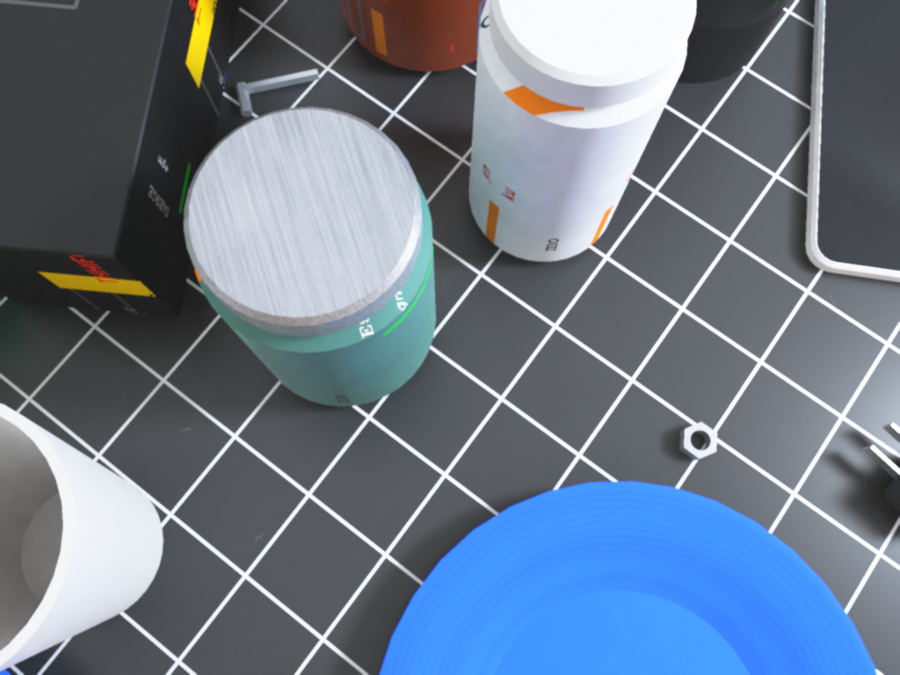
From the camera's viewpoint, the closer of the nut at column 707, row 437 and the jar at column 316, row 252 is the jar.
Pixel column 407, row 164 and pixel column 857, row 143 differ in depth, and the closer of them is pixel column 407, row 164.
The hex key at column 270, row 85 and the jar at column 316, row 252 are 17cm apart.
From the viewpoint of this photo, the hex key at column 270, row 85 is 37cm away.
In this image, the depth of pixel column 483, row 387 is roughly 34cm.
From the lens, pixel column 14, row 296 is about 34cm away.
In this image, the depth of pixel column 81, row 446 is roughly 33cm.
